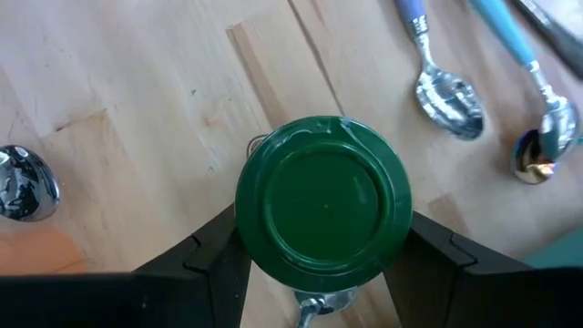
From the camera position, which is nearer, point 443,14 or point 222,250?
point 222,250

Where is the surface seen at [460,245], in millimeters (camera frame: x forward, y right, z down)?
(70, 41, 20)

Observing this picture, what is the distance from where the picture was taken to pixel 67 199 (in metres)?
0.181

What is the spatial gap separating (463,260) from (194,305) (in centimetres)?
5.6

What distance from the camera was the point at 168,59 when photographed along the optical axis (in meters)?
0.183

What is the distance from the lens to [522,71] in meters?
0.193

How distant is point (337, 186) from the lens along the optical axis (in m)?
0.075

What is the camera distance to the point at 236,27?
18.4 centimetres

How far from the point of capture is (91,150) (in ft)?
0.596

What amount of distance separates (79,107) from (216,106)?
0.084m

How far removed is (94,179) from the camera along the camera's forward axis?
182 mm

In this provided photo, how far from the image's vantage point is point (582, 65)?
19.3 cm

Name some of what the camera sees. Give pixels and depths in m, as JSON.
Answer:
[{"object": "green lid", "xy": [321, 205], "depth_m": 0.075}]

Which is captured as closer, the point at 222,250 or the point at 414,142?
the point at 222,250

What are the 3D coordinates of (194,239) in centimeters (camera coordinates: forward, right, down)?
(7.3, -2.3, 1.9)

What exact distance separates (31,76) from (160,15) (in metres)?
0.087

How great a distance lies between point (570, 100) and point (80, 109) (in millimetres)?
316

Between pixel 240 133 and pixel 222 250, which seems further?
pixel 240 133
